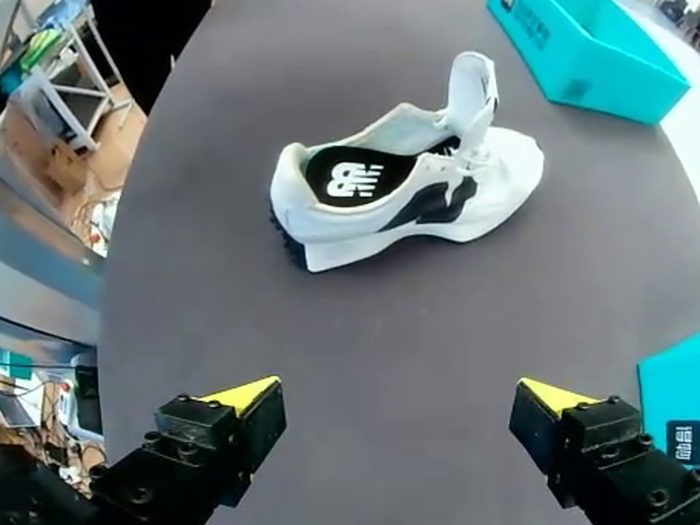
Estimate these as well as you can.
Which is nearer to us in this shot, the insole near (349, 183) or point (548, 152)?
The insole near (349, 183)
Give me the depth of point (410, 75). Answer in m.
0.411 metres
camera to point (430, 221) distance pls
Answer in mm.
284 millimetres
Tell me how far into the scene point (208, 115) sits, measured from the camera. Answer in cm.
40.2 centimetres
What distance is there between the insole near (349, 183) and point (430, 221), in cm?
8.2 centimetres
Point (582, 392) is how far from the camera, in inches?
10.0 inches
